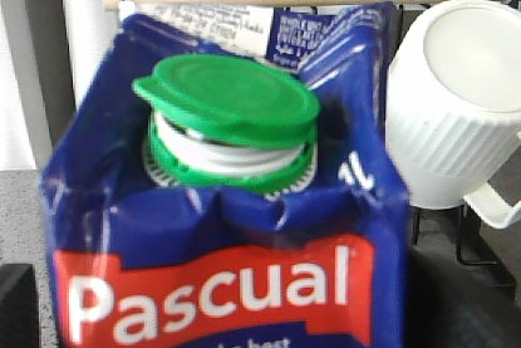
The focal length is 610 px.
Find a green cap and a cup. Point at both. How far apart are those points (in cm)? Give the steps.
Green cap: at (236, 101), depth ≈ 9.8 cm
Cup: at (476, 73), depth ≈ 29.0 cm
Offset across the image ≈ 11.7 cm
Depth offset = 29.0 - 9.8 = 19.2 cm
Straight-line distance = √(offset across the image² + depth offset²) = √(11.7² + 19.2²) = 22.5 cm
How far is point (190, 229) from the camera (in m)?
0.084
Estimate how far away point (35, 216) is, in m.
0.469
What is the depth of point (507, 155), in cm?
31.0
